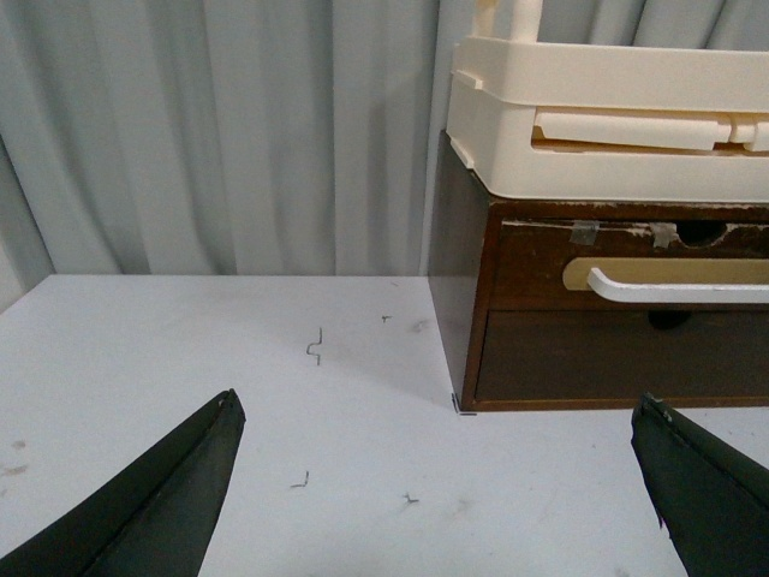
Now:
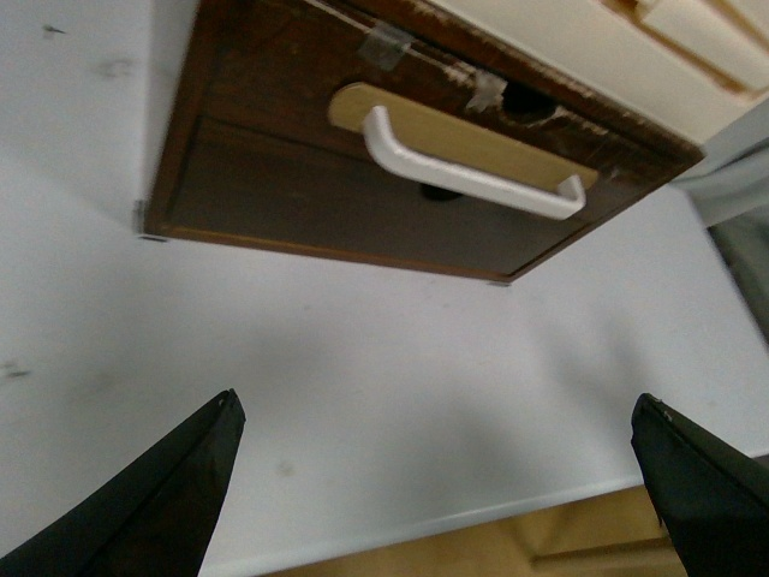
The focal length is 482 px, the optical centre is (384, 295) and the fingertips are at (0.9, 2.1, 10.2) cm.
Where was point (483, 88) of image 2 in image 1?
[660, 232]
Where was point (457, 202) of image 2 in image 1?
[688, 325]
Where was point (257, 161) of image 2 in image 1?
[527, 332]
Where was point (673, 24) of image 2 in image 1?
out of view
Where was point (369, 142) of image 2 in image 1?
[595, 288]
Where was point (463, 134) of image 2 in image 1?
[660, 265]
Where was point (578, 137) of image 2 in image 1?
[761, 238]
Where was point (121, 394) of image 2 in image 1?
[475, 513]
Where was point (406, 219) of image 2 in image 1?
[652, 354]
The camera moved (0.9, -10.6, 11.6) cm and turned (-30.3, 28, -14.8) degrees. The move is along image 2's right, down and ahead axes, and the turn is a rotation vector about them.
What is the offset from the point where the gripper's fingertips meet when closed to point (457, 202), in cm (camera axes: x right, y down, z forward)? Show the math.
Match in image 1: (688, 325)
Lens distortion: small
With the camera's turn undone = (688, 325) rotated by (30.3, -28, 14.8) degrees = (445, 112)
Disparity in y = 112 − 202 = -90 px
Pixels from centre = 112 − 295 = -183 px
Depth = (focal length × move down − pixels from centre × move ahead) / disparity = (482 × (-10.6) − (-183) × 11.6) / (-90) = (-5109.2 − (-2122.8)) / (-90) = -2986.4 / (-90) = 33.2 cm
Right of the camera = (x − centre x) × depth / focal length = (457 − 384) × 33.2 / 482 = 5.0 cm
Down from the camera = (y − centre y) × depth / focal length = (202 − 295) × 33.2 / 482 = -6.4 cm
Offset = (right, down, depth) − fingertips = (5.0, -6.4, 33.2) − (0.9, 2.1, 10.2) = (4.1, -8.5, 23.0) cm
If I closed now, would that point be between the fingertips? no
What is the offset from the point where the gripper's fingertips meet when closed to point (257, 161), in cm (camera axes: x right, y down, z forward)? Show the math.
Match in image 1: (527, 332)
Lens distortion: small
With the camera's turn undone = (527, 332) rotated by (30.3, -28, 14.8) degrees = (306, 67)
Disparity in y = 67 − 161 = -94 px
Pixels from centre = 67 − 295 = -228 px
Depth = (focal length × move down − pixels from centre × move ahead) / disparity = (482 × (-10.6) − (-228) × 11.6) / (-94) = (-5109.2 − (-2644.8)) / (-94) = -2464.4 / (-94) = 26.2 cm
Right of the camera = (x − centre x) × depth / focal length = (257 − 384) × 26.2 / 482 = -6.9 cm
Down from the camera = (y − centre y) × depth / focal length = (161 − 295) × 26.2 / 482 = -7.3 cm
Offset = (right, down, depth) − fingertips = (-6.9, -7.3, 26.2) − (0.9, 2.1, 10.2) = (-7.8, -9.4, 16.0) cm
If I closed now, would that point be between the fingertips? no
